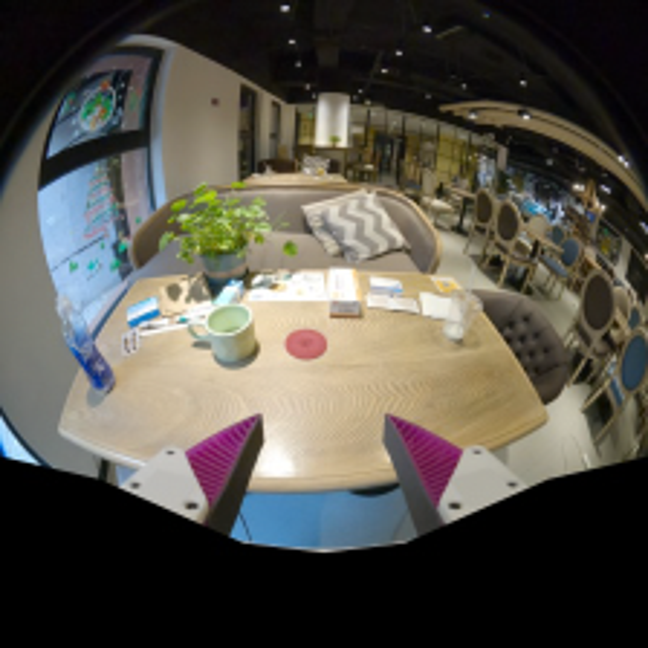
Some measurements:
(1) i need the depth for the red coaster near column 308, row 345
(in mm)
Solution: ~543 mm.
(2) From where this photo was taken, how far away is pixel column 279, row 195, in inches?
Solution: ~57.4 in.
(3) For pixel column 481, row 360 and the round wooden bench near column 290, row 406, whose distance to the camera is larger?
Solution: Pixel column 481, row 360.
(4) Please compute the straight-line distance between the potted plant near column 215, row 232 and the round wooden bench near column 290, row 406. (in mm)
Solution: ~450 mm.
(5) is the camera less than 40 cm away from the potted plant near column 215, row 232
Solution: No.
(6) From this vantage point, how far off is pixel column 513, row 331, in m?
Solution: ~0.899 m.
